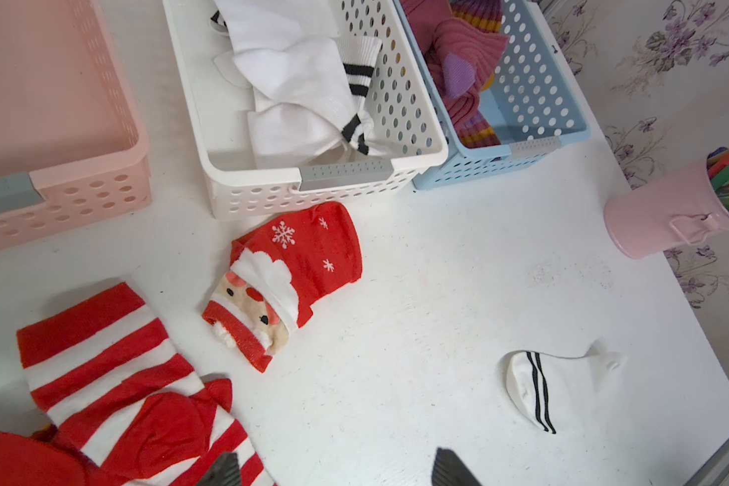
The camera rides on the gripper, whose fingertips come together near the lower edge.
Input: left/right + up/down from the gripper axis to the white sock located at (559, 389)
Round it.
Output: right 24 cm and down 18 cm
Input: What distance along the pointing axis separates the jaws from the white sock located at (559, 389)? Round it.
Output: 22 cm
